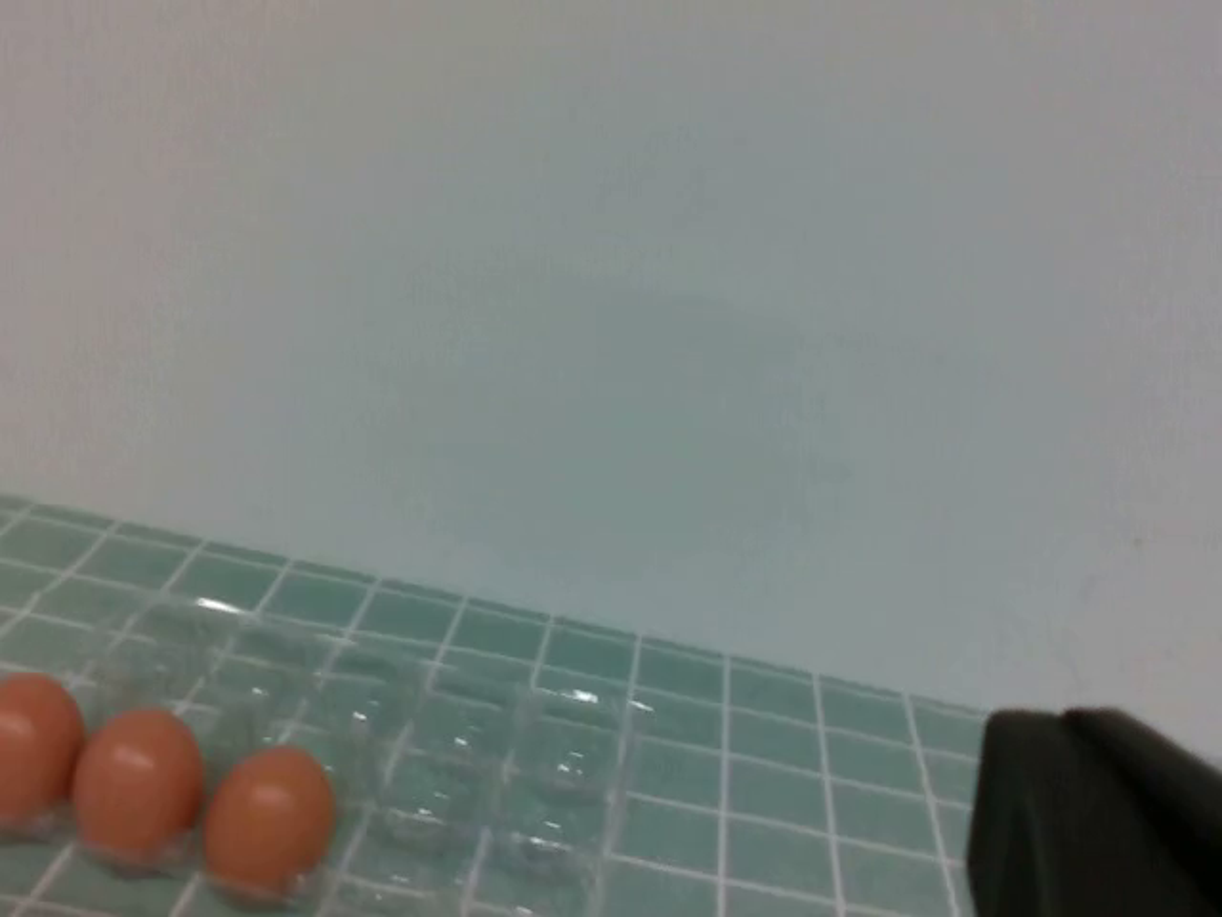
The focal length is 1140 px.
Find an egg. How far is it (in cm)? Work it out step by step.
Pixel: (138, 784)
Edges: (138, 709), (138, 864)
Span in pixels = 864 - 709 = 155 px
True span ≈ 5.1 cm
Depth = focal length · true span / span in pixels = 1140 · 5.1 / 155 = 37.5 cm
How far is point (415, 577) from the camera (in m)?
0.593
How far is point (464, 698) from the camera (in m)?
0.508
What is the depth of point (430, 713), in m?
0.493
